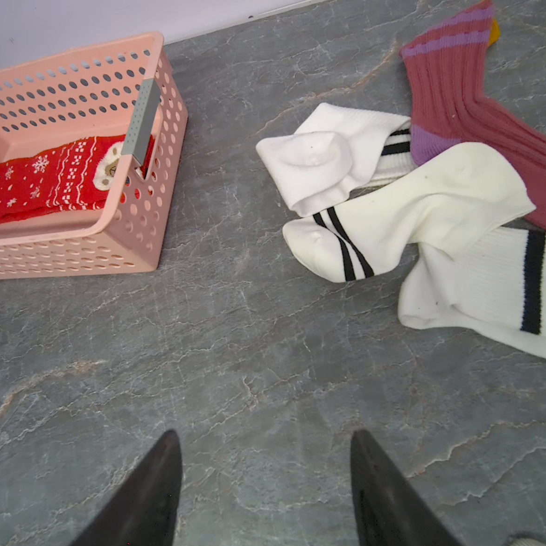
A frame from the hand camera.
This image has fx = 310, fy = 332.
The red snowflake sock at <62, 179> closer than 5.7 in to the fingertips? no
